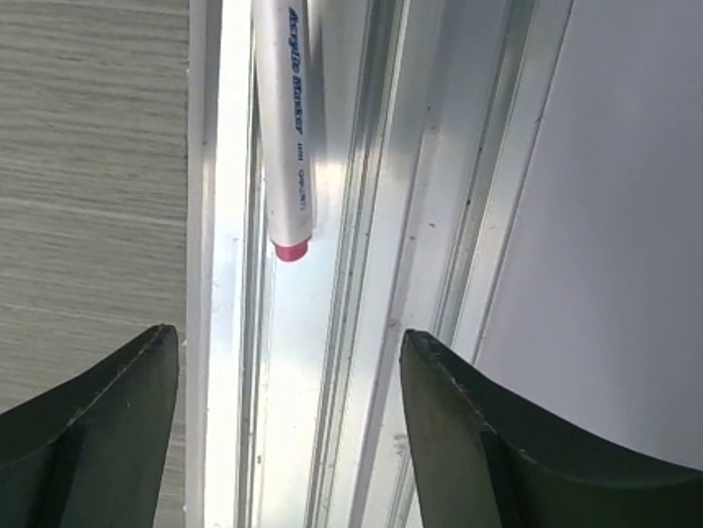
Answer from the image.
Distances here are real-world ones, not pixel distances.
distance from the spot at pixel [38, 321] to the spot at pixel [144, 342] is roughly 103 mm
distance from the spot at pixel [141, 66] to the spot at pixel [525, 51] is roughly 111 mm
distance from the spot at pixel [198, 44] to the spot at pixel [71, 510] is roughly 121 mm
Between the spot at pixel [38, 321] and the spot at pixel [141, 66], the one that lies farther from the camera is the spot at pixel [38, 321].
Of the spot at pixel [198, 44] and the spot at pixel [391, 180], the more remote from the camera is the spot at pixel [391, 180].
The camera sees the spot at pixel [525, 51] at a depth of 192 mm.
